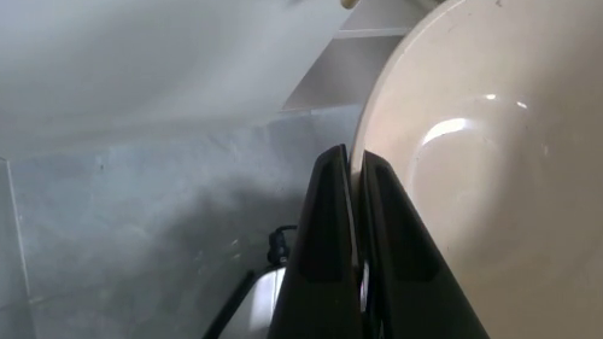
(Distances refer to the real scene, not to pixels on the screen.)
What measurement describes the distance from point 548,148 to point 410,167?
0.211 ft

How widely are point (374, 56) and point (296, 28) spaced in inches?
17.19

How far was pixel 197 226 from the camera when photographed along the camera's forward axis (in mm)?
754

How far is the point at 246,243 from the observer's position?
0.778 m

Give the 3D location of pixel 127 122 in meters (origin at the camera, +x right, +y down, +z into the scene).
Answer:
(-0.225, -0.061, 0.524)

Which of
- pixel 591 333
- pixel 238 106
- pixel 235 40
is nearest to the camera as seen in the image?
pixel 591 333

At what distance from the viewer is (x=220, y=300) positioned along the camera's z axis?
0.757 m

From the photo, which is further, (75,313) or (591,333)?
(75,313)

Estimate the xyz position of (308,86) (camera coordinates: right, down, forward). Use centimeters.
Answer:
(1.3, -14.8, 70.7)

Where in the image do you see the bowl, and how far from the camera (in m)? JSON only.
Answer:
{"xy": [543, 177], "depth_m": 0.172}

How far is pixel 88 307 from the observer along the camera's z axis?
2.267 ft

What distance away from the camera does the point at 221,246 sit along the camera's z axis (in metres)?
0.764

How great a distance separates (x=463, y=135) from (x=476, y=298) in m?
0.072

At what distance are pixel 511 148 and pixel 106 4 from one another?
0.821ft

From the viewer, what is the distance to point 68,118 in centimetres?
45.7

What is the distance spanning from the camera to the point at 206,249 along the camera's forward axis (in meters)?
0.756

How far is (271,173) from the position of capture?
31.67 inches

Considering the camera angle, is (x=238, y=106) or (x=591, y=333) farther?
(x=238, y=106)
